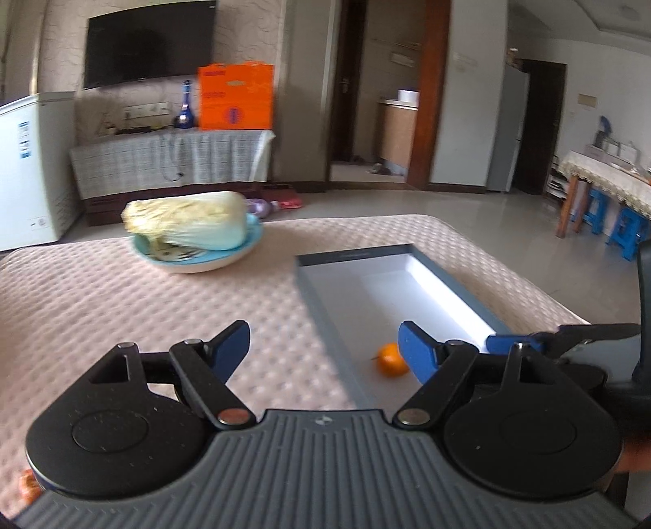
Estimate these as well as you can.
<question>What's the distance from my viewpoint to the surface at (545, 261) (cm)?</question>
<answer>171.0</answer>
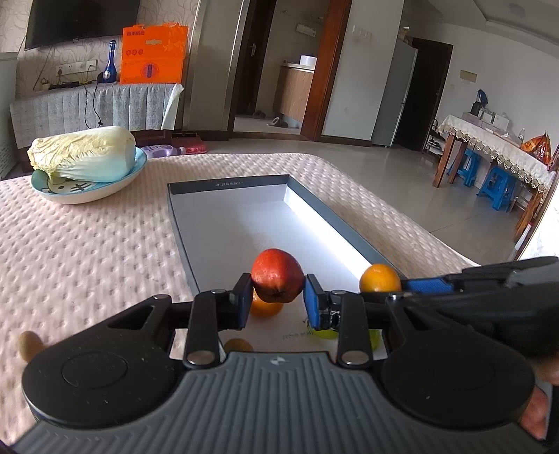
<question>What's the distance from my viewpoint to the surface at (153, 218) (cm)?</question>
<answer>29.7</answer>
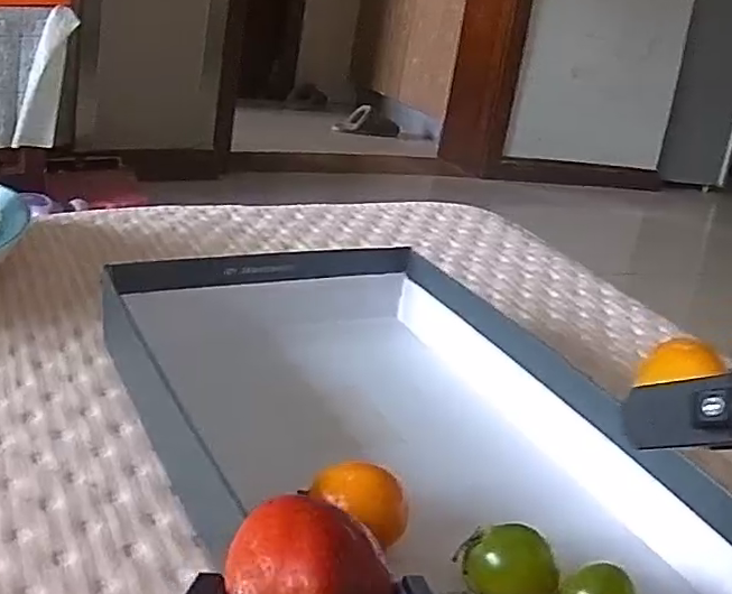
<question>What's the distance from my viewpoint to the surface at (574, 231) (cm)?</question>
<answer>260.0</answer>
